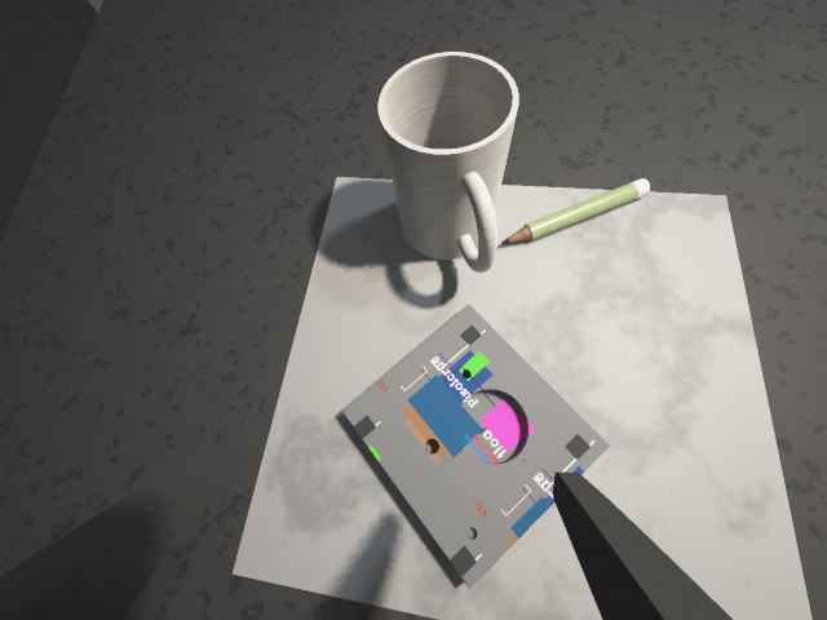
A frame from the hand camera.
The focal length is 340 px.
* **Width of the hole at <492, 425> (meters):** 0.042
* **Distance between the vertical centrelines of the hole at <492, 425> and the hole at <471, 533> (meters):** 0.057
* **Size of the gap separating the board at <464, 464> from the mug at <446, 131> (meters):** 0.023
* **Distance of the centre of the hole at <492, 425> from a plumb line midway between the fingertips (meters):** 0.050
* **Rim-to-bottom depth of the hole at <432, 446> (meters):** 0.009
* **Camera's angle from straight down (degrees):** 21
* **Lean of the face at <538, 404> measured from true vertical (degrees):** 90
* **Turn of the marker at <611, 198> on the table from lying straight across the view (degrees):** 21
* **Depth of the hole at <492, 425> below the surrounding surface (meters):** 0.008
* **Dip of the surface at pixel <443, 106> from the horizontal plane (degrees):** 90
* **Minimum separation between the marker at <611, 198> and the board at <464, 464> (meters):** 0.056
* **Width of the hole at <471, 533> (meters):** 0.006
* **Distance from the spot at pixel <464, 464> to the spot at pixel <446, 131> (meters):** 0.211
